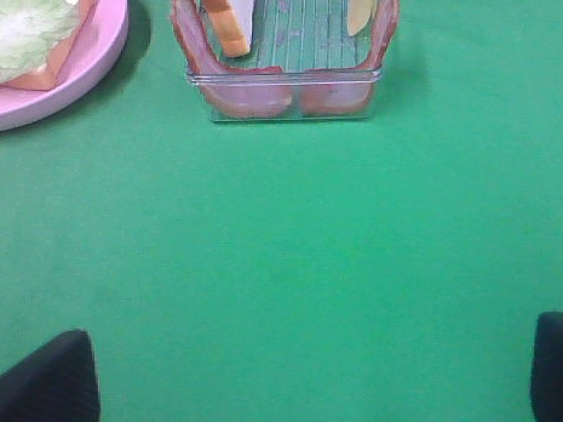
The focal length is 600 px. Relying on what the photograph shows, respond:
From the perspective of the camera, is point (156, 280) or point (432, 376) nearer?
point (432, 376)

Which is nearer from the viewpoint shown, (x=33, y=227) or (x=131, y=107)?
(x=33, y=227)

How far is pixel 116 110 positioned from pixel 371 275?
0.761ft

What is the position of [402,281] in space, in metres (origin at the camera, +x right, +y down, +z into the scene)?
(0.072, 0.042, 0.358)

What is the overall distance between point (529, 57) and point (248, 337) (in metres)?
0.295

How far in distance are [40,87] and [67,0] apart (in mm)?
86

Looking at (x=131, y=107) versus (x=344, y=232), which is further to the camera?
(x=131, y=107)

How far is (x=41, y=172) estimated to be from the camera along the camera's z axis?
1.419 ft

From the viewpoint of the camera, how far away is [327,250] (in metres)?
0.375

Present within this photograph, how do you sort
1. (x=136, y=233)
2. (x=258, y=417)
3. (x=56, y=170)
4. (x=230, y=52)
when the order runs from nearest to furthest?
1. (x=258, y=417)
2. (x=136, y=233)
3. (x=56, y=170)
4. (x=230, y=52)

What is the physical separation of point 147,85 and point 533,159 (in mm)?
287

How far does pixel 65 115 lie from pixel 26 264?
4.95 inches

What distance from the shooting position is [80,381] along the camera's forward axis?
0.369ft

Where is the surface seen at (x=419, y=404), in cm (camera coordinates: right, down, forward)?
(7.3, 10.2, 31.8)

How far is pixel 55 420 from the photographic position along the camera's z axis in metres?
0.103

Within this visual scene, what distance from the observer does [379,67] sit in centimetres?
38.8

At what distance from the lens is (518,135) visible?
16.13 inches

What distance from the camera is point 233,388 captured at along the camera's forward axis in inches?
13.15

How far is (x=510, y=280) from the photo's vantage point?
13.84 inches

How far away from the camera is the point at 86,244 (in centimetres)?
39.6

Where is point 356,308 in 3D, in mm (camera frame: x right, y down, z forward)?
(44, 57, 352)

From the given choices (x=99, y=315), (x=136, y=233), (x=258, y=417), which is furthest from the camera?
(x=136, y=233)
